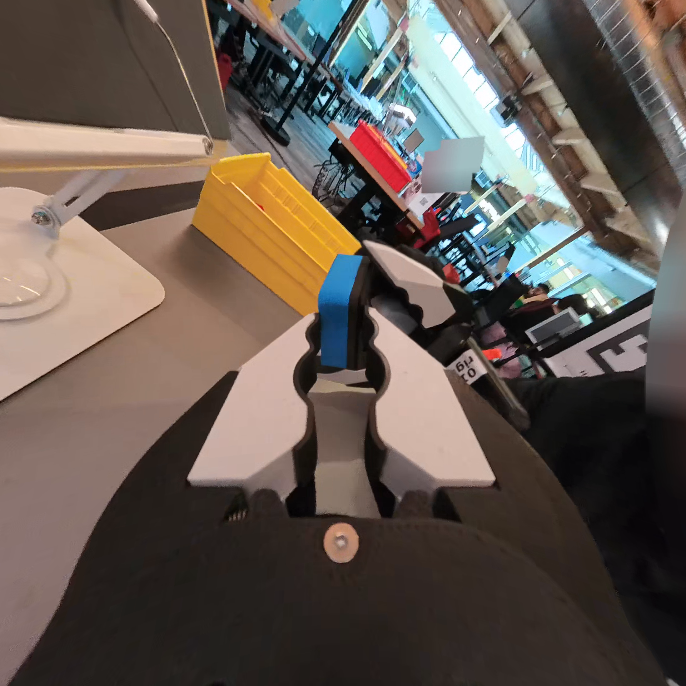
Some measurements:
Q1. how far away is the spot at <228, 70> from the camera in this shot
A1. Roughly 105.2in from the viewpoint.

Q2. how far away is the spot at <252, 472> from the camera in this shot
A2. Roughly 2.5in from the viewpoint.

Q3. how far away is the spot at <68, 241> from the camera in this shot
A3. Roughly 11.5in from the viewpoint.

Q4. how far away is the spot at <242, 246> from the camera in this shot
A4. Roughly 17.4in from the viewpoint.

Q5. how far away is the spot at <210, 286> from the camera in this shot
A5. Roughly 15.6in from the viewpoint.

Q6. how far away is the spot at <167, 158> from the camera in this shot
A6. Roughly 8.1in from the viewpoint.

